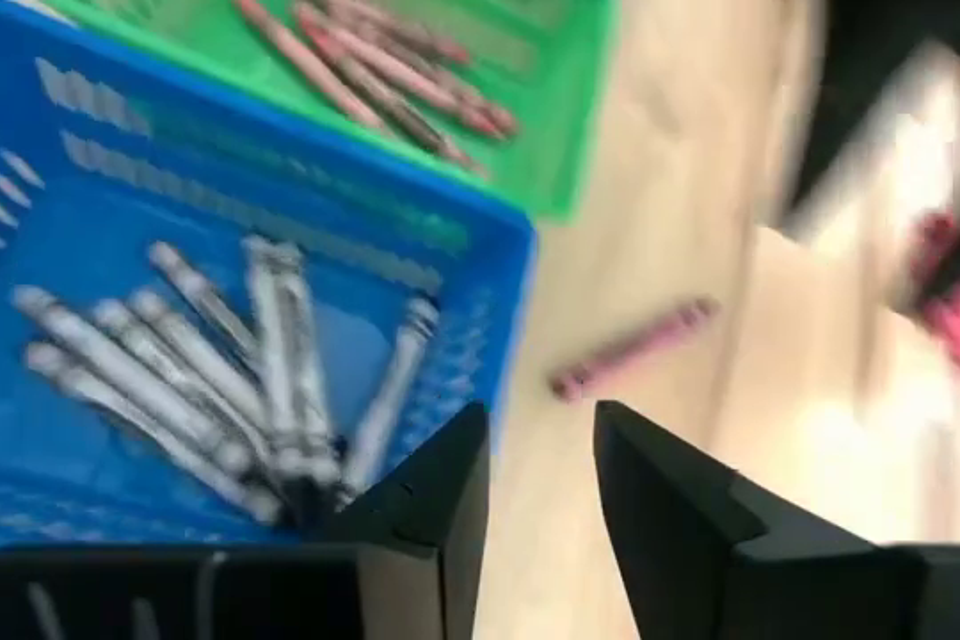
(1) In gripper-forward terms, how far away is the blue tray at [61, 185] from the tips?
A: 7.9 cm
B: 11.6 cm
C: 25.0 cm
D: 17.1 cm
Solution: A
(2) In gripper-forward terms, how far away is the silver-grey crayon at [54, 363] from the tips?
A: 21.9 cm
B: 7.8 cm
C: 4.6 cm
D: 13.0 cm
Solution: C
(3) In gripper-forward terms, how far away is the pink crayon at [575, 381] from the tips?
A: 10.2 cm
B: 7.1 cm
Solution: A
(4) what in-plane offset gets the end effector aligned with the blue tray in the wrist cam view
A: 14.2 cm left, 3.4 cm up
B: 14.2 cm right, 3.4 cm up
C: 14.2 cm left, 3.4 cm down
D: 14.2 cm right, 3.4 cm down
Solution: A
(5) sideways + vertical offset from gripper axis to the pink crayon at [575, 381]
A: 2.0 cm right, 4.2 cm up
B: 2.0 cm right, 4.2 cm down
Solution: B
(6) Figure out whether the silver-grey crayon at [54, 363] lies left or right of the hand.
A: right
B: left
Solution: B
